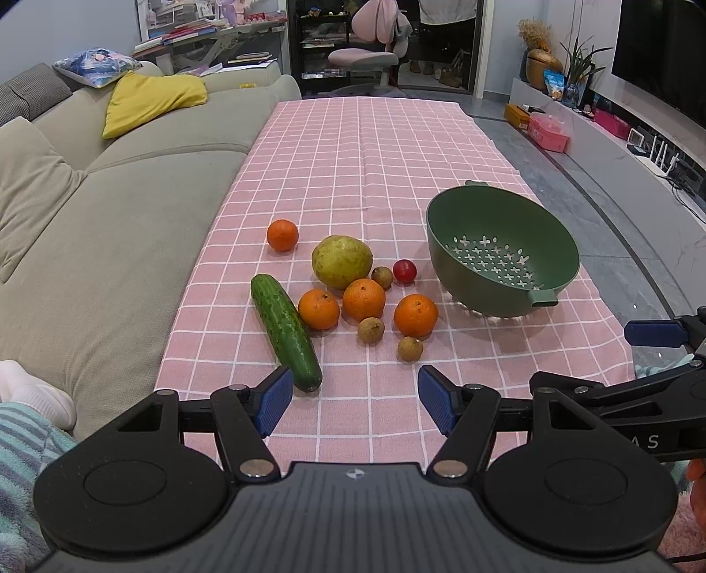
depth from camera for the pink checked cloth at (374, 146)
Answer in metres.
About 0.676 metres
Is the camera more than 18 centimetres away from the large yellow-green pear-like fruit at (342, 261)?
Yes
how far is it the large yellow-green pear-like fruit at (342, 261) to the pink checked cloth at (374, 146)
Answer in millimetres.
About 439 millimetres
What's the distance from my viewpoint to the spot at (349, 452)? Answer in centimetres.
About 26.4 centimetres
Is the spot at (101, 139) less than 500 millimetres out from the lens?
No
